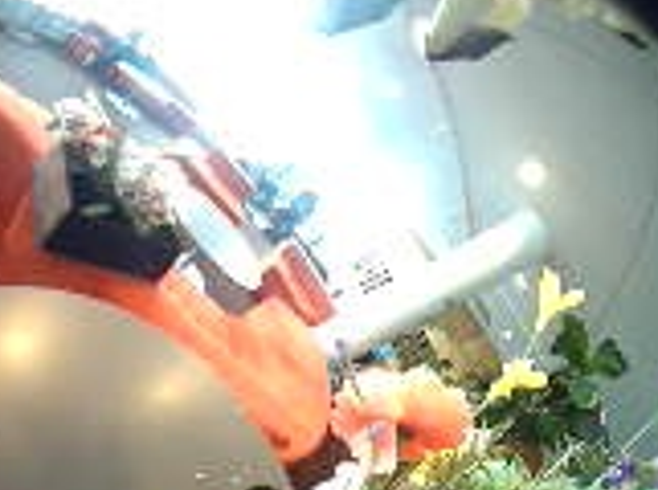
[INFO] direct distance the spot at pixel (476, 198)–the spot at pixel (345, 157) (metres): 2.0
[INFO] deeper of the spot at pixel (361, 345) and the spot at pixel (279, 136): spot at pixel (279, 136)
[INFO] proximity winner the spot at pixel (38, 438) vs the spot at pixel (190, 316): spot at pixel (38, 438)
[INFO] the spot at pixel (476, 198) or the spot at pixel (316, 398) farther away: spot at pixel (476, 198)
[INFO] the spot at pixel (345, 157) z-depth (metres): 5.1
